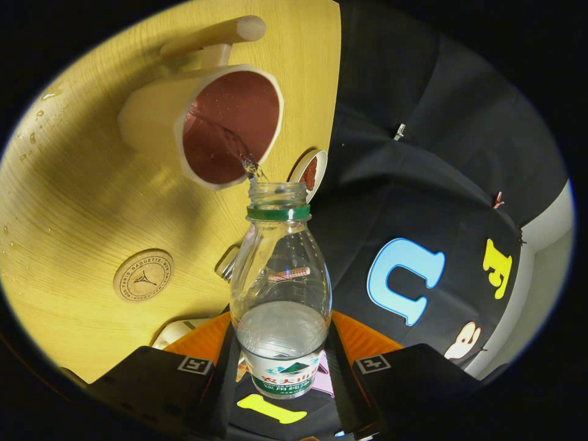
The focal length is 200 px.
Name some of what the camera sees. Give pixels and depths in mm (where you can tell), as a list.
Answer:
- coaster [143,275]: 183 mm
- cup [205,122]
- bottle [280,288]: 90 mm
- bench [70,184]

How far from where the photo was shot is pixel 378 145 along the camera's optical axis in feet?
2.758

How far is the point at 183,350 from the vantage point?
7.1cm

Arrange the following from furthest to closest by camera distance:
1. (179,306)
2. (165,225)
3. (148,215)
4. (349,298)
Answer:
(349,298) → (179,306) → (165,225) → (148,215)

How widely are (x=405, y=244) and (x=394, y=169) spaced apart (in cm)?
40.9

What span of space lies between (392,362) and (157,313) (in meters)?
0.324

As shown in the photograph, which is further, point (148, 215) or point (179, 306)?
point (179, 306)

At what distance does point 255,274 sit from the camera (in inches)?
3.63

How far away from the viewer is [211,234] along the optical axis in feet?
0.973

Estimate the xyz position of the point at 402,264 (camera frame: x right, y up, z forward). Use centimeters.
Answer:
(38.7, -17.5, 62.2)

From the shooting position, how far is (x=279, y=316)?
89mm

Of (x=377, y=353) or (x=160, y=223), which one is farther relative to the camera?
(x=160, y=223)

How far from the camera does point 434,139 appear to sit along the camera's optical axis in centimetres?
73.2

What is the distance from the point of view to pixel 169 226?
0.672ft

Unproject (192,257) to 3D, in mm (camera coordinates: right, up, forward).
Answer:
(-155, -64, 273)

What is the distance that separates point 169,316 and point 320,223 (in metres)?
0.561

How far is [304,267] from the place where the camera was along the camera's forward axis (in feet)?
0.306

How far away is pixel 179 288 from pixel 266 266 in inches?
10.44
